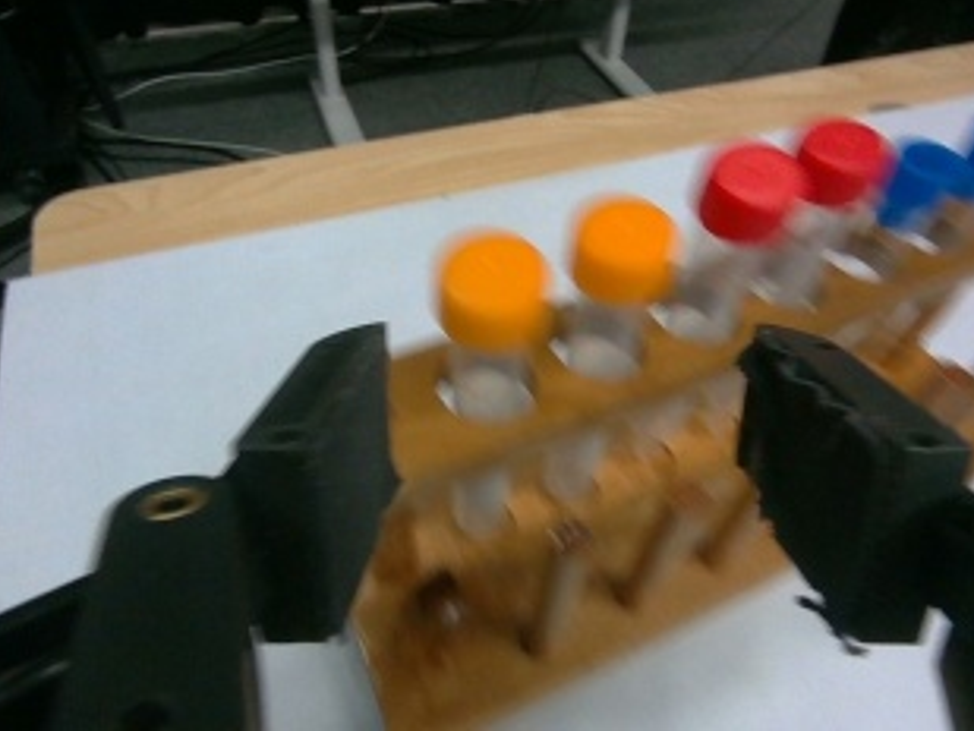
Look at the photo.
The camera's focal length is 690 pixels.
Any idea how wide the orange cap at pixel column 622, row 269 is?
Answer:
Probably around 0.019 m.
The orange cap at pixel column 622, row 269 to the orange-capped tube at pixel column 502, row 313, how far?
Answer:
Roughly 0.025 m in a straight line.
